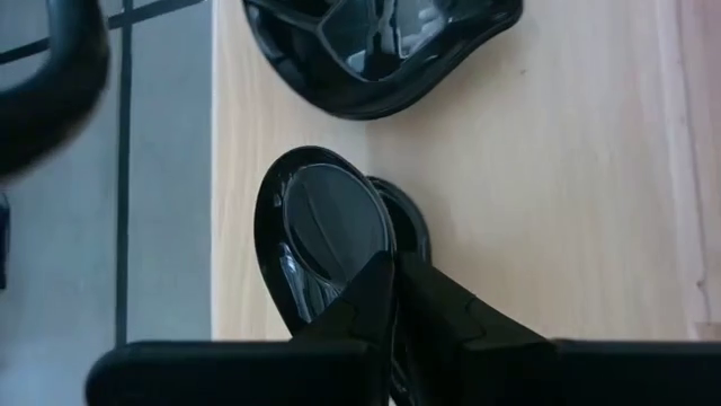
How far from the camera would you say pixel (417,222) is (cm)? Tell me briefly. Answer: About 14.5 cm from the camera.
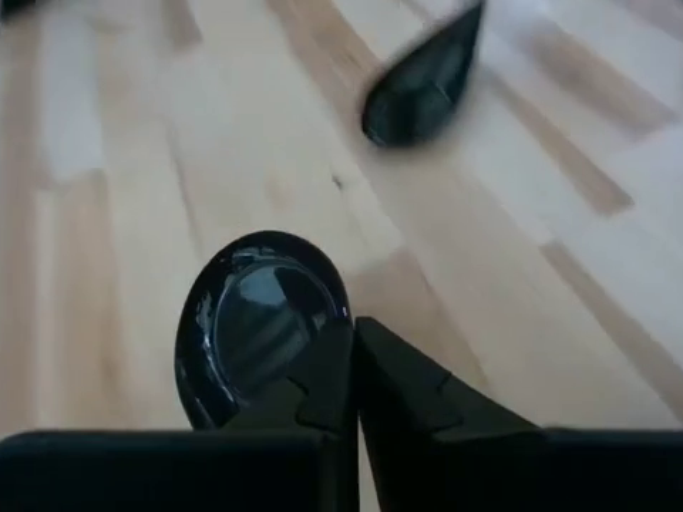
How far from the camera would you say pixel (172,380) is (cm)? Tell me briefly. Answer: About 19.1 cm from the camera.
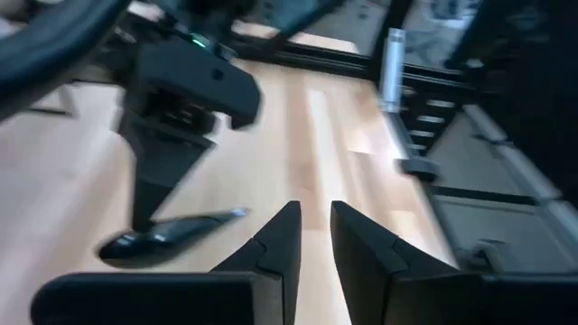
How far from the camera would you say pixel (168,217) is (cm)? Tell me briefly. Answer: About 29.9 cm from the camera.
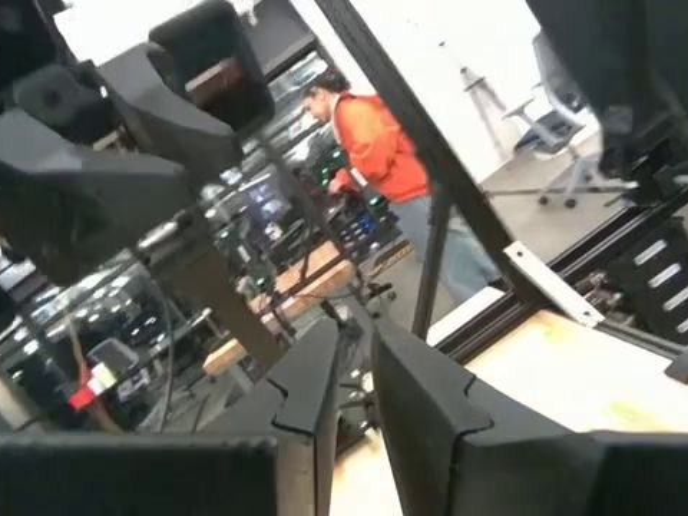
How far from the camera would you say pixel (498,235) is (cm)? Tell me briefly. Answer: About 67.2 cm from the camera.
